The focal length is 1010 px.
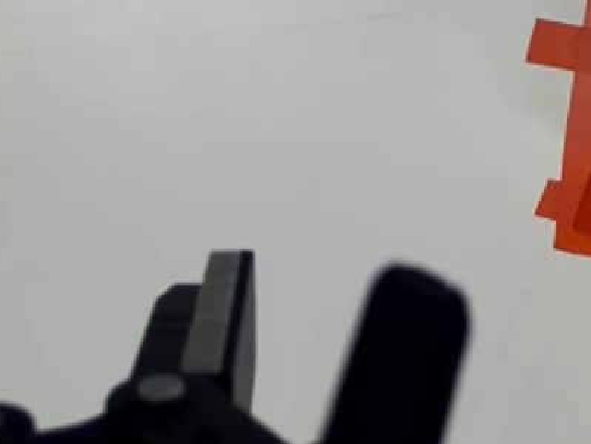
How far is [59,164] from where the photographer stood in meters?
0.56

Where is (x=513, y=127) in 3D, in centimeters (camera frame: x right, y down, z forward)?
(8.8, -3.8, 40.2)

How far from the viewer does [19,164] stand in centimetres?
58.5

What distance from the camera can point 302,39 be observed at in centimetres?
43.7

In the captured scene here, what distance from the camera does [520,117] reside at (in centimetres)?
39.8

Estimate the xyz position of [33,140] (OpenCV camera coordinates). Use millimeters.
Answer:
(-146, -46, 568)

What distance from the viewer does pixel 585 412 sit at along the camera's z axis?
0.45m

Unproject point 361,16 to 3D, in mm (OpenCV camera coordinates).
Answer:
(28, -86, 415)

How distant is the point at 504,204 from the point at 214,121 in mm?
149

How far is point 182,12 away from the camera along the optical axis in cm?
46.6

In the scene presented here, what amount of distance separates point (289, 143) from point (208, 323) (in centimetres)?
33.8

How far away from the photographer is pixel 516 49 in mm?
385

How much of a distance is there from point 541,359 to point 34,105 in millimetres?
300

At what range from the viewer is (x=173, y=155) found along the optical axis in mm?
514

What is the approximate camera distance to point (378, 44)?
0.42 meters

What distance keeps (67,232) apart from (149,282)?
0.200 ft

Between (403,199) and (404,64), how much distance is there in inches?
2.59
